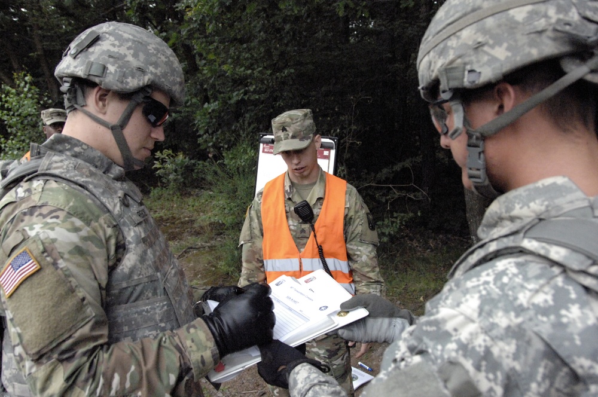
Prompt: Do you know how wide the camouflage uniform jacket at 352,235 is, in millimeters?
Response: 430 mm.

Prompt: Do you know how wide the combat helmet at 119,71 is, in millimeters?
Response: 262 mm.

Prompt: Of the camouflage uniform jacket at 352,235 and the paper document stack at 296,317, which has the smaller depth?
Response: The paper document stack.

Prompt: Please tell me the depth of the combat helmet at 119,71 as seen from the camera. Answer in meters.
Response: 1.022 m.

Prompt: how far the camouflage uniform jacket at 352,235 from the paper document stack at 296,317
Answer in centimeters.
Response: 49.2 cm.

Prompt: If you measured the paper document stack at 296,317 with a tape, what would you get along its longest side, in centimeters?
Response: 36.4 cm.

